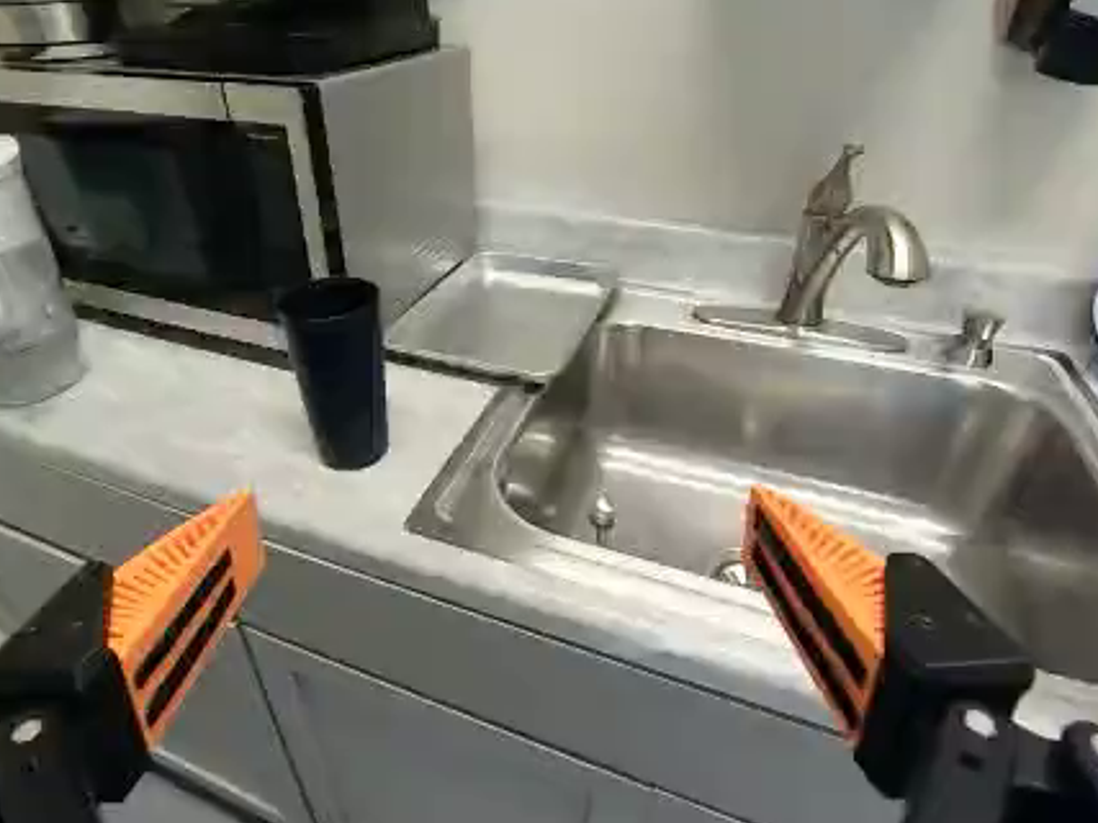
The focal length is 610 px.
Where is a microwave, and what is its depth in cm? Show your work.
Position in the image: (196, 196)
Edge pixels: (208, 76), (220, 336)
Size in the image = √((220 − 208)² + (336 − 76)²) = 260 px
Actual size ≈ 29.1 cm
Depth = focal length × actual size ÷ size in the image = 610 × 29.1 ÷ 260 = 68.3 cm
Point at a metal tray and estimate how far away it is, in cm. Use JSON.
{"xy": [510, 315], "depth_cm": 85.3}
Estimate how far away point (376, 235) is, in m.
0.698
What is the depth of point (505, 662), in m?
0.522
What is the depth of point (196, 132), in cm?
60.7
